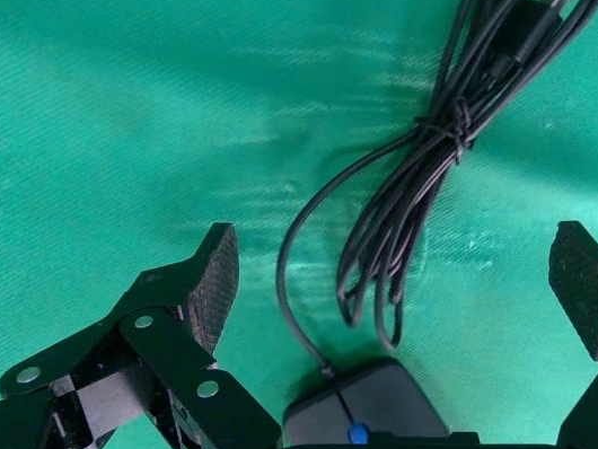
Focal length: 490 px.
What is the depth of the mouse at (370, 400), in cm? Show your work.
Physical size ≈ 5.8 cm
Edge pixels: (289, 407), (426, 396)
Apparent size = √((426 - 289)² + (407 - 396)²) = 137 px
Distance = focal length × physical size / apparent size = 490 × 5.8 / 137 = 20.7 cm
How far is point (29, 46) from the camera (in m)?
0.143
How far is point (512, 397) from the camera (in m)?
0.229
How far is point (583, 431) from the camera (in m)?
0.072
